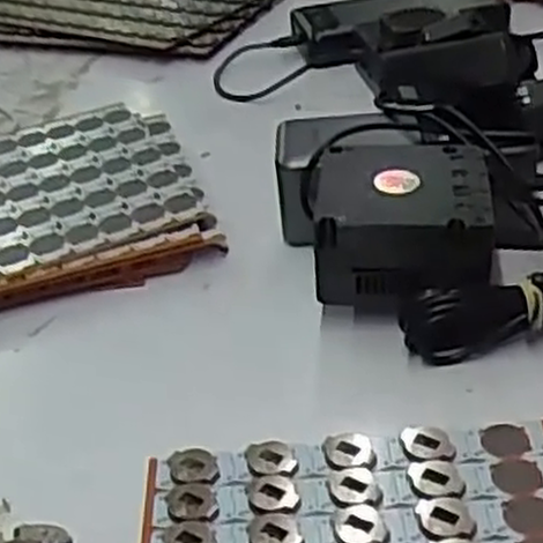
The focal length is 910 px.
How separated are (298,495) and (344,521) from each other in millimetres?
22

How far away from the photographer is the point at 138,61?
0.717 m

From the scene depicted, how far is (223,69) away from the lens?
684mm

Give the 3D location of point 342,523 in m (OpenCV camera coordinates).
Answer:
(0.025, 0.089, 0.320)

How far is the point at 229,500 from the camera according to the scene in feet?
1.111

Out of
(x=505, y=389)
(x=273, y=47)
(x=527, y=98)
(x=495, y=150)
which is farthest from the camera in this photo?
(x=273, y=47)

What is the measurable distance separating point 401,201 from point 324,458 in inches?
4.66

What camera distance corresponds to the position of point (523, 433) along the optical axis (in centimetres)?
35.1

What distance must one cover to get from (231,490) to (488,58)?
0.855 feet

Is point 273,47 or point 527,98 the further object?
point 273,47

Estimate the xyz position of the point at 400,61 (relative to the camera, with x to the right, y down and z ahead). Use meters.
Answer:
(0.070, -0.113, 0.495)

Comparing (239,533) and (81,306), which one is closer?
(239,533)

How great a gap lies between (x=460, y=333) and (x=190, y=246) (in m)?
0.151

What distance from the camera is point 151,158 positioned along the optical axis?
0.534 meters

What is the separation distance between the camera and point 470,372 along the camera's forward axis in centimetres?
38.5

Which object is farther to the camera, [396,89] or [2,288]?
[396,89]

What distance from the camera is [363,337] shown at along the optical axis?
0.415 meters

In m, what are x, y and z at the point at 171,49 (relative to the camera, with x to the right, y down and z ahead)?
(-0.078, -0.174, 0.720)

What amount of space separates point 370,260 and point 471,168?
0.068 metres

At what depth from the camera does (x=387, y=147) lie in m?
0.440

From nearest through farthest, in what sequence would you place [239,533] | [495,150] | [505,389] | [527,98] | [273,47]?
1. [239,533]
2. [505,389]
3. [495,150]
4. [527,98]
5. [273,47]

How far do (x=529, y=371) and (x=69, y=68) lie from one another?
478 mm

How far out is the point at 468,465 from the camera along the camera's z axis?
34.0 cm
